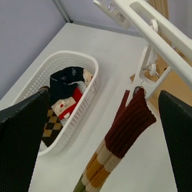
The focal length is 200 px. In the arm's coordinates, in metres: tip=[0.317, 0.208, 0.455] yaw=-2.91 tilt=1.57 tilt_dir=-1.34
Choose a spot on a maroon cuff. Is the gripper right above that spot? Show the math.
Maroon cuff: at (133, 119)
Where the gripper would land: (164, 191)
Error right in the picture ~ 0.017 m (as if seen from straight overhead; perspective puts the point's pixel left of the landing spot)
Error up in the picture ~ -0.014 m (as if seen from straight overhead; perspective puts the point's pixel above the landing spot)
Picture right, in the arm's axes = (cos(yaw), sin(yaw)) = (cos(-2.91), sin(-2.91)) = (-0.973, -0.230)
Picture up, in the arm's axes = (-sin(yaw), cos(yaw)) = (0.230, -0.973)
Move = error right * picture right + error up * picture up = 0.017 * (-0.973, -0.230) + (-0.014) * (0.230, -0.973) = (-0.020, 0.010) m
Goal = tip + move = (0.317, 0.208) + (-0.020, 0.010) = (0.297, 0.218) m
Length of the move = sqrt((-0.020)**2 + 0.010**2) = 0.022 m
Lined up (within 0.02 m)? 0.022 >= 0.02, so no
